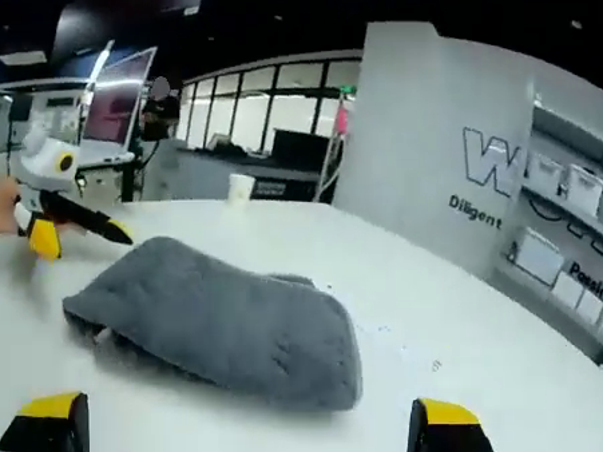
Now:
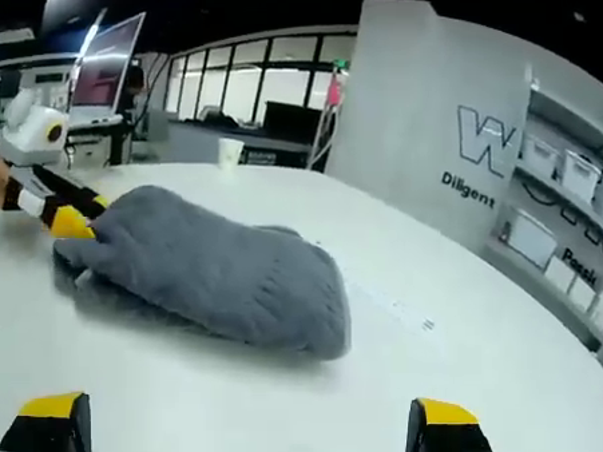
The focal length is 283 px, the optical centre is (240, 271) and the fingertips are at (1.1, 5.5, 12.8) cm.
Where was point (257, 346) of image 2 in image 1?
[271, 403]
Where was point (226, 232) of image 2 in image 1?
[238, 283]
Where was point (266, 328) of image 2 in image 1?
[280, 385]
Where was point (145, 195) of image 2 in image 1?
[156, 249]
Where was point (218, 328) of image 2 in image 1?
[233, 385]
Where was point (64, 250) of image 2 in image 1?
[78, 308]
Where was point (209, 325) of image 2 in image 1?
[224, 383]
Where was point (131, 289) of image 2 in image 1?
[148, 348]
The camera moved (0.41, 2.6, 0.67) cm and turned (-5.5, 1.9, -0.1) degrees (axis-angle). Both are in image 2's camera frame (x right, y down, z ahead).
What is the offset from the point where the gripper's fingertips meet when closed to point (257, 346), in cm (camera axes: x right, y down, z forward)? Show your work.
In image 1: (271, 403)
Lens distortion: too large to triangulate
Estimated depth: about 21.1 cm
Right of the camera = (x - centre x) * depth / focal length = (257 - 240) * 21.1 / 283 = 1.3 cm
Down from the camera = (y - centre y) * depth / focal length = (346 - 271) * 21.1 / 283 = 5.6 cm
Offset = (right, down, depth) - fingertips = (1.3, 5.6, 21.1) - (1.1, 5.5, 12.8) = (0.2, 0.1, 8.3) cm
Between the fingers? no
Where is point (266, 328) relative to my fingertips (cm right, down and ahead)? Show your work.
In image 1: (280, 385)
Lens distortion: too large to triangulate
Estimated depth: about 20.2 cm
Right of the camera = (x - centre x) * depth / focal length = (266 - 240) * 20.2 / 283 = 1.9 cm
Down from the camera = (y - centre y) * depth / focal length = (328 - 271) * 20.2 / 283 = 4.1 cm
Offset = (right, down, depth) - fingertips = (1.9, 4.1, 20.2) - (1.1, 5.5, 12.8) = (0.8, -1.4, 7.4) cm
Between the fingers? no
